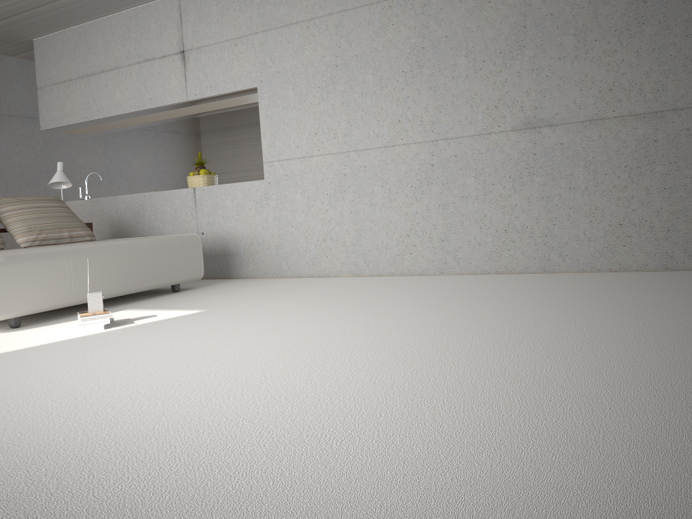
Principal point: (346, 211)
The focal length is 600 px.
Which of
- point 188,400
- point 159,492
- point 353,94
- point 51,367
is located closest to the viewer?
point 159,492

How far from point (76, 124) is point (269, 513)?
7.14 m

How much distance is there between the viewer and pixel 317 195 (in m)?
5.83

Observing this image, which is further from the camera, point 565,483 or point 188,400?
point 188,400

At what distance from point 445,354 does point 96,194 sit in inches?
326

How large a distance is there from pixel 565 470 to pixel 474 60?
4168mm

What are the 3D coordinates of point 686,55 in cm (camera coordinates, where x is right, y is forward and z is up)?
(247, 434, 114)

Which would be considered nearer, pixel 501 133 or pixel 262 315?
pixel 262 315

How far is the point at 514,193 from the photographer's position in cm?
495

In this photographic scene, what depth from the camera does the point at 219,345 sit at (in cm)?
305

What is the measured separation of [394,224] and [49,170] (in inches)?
232

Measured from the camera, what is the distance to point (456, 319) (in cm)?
324

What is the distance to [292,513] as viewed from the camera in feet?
4.22

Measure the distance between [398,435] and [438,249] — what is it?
3.68 metres

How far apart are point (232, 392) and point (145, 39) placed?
560 cm

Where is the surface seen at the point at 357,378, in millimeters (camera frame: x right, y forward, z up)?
(45, 2267, -634)

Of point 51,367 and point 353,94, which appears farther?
point 353,94

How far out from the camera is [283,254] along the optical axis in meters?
6.05

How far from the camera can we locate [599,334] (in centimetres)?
267

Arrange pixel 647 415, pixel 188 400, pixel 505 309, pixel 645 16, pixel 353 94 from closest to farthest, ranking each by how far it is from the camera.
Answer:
1. pixel 647 415
2. pixel 188 400
3. pixel 505 309
4. pixel 645 16
5. pixel 353 94

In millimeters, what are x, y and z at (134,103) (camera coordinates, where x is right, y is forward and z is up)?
(-2447, 6922, 1259)

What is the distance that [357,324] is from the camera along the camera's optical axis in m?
3.32

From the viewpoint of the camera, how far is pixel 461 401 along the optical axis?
1917mm
